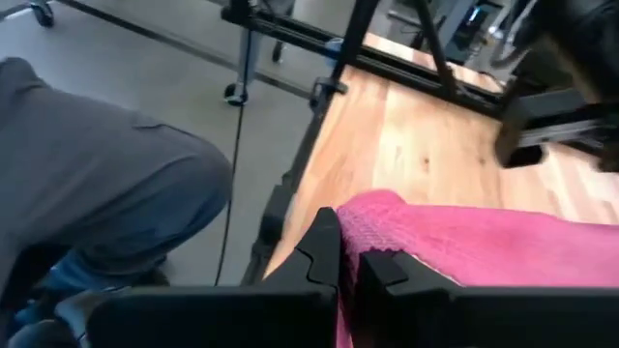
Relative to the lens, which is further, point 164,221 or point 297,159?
point 164,221

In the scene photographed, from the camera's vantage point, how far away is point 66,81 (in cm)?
151.3

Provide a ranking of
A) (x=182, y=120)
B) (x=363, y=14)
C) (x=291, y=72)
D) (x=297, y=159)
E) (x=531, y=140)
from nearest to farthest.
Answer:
(x=531, y=140), (x=297, y=159), (x=363, y=14), (x=182, y=120), (x=291, y=72)

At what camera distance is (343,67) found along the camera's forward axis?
649 millimetres

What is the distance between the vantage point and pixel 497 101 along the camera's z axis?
0.667 metres

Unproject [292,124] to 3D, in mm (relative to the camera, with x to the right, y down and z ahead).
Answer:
(-84, -256, 1668)

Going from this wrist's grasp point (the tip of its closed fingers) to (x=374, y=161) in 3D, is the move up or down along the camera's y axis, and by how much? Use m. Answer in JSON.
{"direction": "up", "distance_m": 0.035}

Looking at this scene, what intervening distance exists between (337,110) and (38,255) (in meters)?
0.515

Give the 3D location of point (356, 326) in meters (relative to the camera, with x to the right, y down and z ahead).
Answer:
(0.012, 0.038, 0.077)

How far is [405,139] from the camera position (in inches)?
21.39

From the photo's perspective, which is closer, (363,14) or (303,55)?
(363,14)

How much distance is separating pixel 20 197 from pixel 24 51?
5.678 feet

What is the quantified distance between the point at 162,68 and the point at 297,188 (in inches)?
64.58

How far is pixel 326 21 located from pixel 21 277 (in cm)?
253.9

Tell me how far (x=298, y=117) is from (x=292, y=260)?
167.6 cm

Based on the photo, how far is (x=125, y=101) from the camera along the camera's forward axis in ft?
4.980

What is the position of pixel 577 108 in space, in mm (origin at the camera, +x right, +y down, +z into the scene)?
(157, -37, 180)

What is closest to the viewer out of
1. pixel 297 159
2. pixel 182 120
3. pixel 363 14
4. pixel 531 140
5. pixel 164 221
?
pixel 531 140

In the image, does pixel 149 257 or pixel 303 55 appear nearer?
pixel 149 257

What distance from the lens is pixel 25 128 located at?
1.351 feet

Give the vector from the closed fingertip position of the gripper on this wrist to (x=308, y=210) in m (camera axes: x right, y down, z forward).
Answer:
(-0.011, 0.030, 0.295)

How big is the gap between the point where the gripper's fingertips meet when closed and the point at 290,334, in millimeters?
75

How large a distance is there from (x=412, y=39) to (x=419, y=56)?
92.43 inches

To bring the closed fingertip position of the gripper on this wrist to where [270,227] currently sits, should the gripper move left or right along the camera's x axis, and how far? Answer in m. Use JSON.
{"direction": "left", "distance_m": 0.051}

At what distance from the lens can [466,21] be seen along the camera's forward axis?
2.280 meters

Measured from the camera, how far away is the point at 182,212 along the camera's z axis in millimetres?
519

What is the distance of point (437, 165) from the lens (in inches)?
20.38
